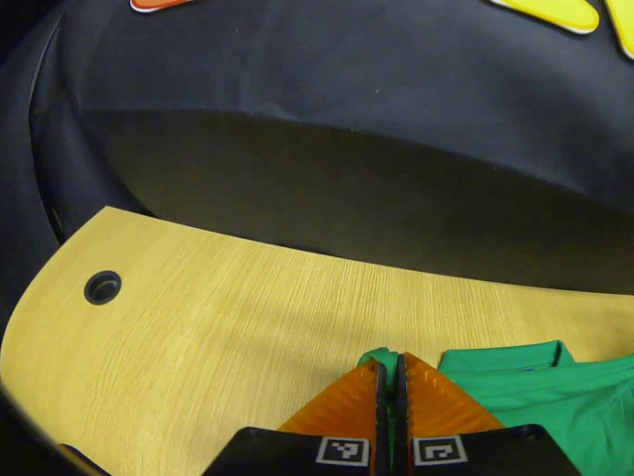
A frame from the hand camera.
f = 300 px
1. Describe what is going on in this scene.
A gripper with orange fingers is holding a bit of green cloth over a light wooden surface, with more of the cloth lying to the right. Behind the surface is a large black padded object with a few orange and yellow shapes on it.
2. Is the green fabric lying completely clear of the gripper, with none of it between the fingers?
No, a bit of green fabric is pinched between the gripper's fingers.
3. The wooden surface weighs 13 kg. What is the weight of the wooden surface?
The wooden surface weighs 13 kg.
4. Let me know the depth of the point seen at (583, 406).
Roughly 14.5 cm
